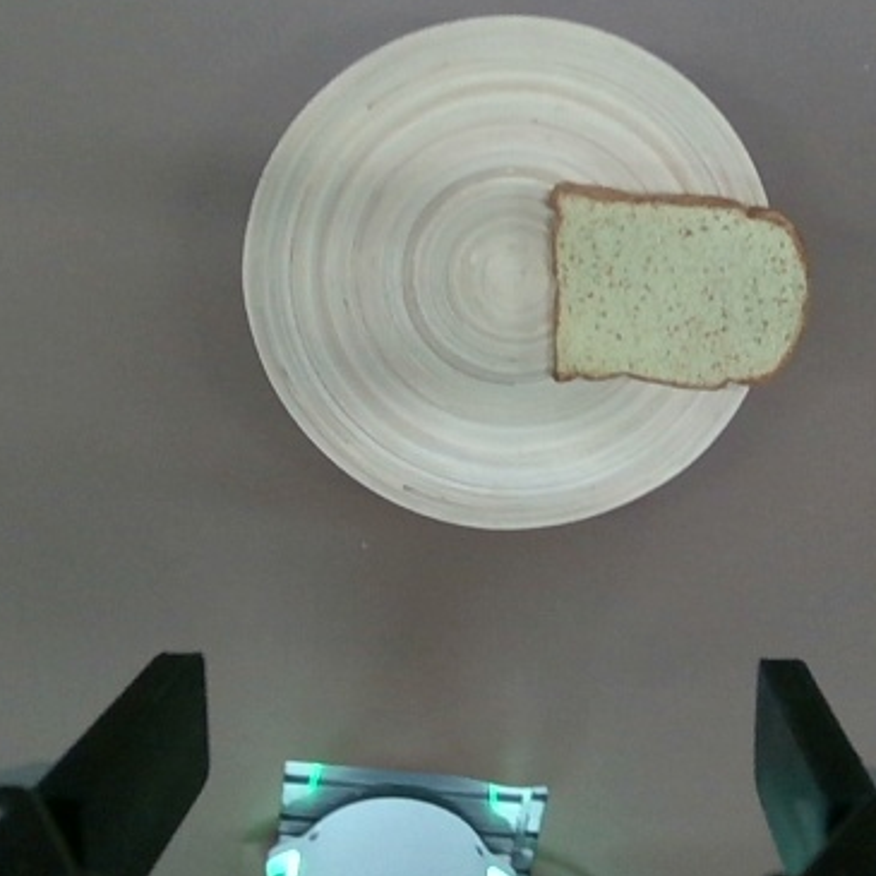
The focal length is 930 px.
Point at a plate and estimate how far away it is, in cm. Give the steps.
Pixel: (397, 241)
Endpoints: (474, 523), (525, 17)
Apparent span = √((525 - 474)² + (523 - 17)²) = 509 px
Real span ≈ 29.8 cm
Depth = focal length × real span / apparent span = 930 × 29.8 / 509 = 54.4 cm
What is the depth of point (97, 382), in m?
0.567
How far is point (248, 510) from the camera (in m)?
0.603
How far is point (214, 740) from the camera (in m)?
0.665
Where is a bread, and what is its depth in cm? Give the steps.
Pixel: (685, 289)
Endpoints: (557, 281), (804, 295)
Apparent span = √((804 - 557)² + (295 - 281)²) = 247 px
Real span ≈ 13.6 cm
Depth = focal length × real span / apparent span = 930 × 13.6 / 247 = 51.2 cm
